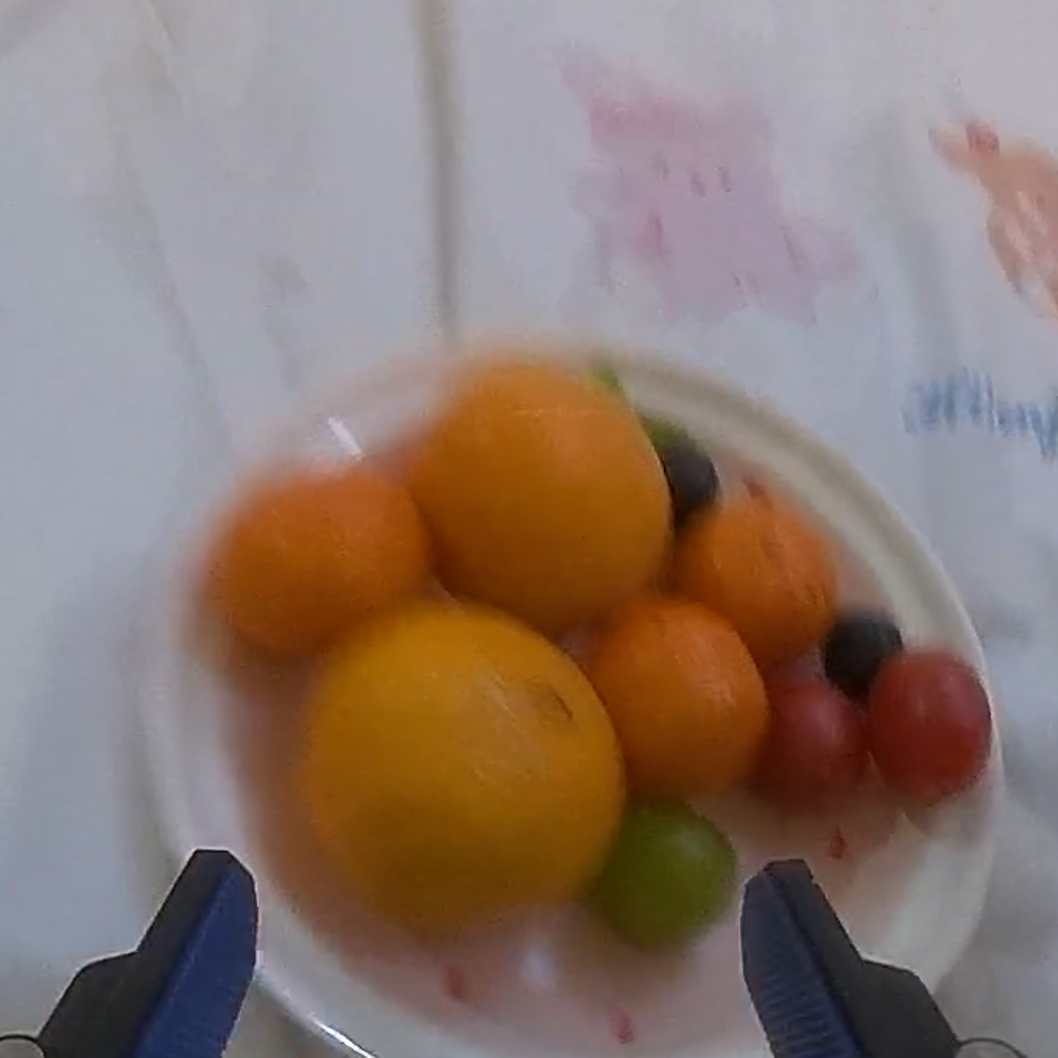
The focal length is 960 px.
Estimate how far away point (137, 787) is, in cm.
18.6
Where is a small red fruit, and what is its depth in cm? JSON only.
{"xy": [926, 694], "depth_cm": 20.3}
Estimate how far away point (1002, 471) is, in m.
0.275
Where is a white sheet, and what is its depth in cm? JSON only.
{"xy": [208, 61], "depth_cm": 30.1}
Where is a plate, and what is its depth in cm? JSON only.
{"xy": [529, 1026], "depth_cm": 18.3}
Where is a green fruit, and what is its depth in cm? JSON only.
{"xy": [666, 878], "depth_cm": 18.9}
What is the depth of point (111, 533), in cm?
21.2
